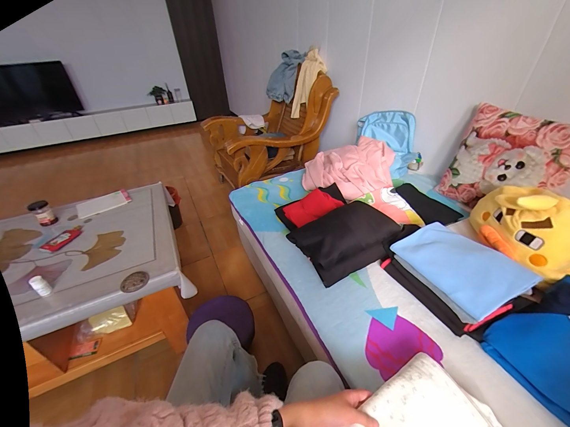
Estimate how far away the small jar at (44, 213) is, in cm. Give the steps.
Edge pixels: (35, 201), (49, 225)
Actual size: about 11.1 cm
Size in the image = sqrt((49 - 35)^2 + (225 - 201)^2) = 28 px
Focal length: about 250 px
Depth = focal length * actual size / size in the image = 250 * 11.1 / 28 = 99.1 cm
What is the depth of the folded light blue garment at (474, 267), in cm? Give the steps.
Edge pixels: (390, 247), (541, 280)
Actual size: about 39.2 cm
Size in the image = sqrt((541 - 390)^2 + (280 - 247)^2) = 155 px
Depth = focal length * actual size / size in the image = 250 * 39.2 / 155 = 63.2 cm
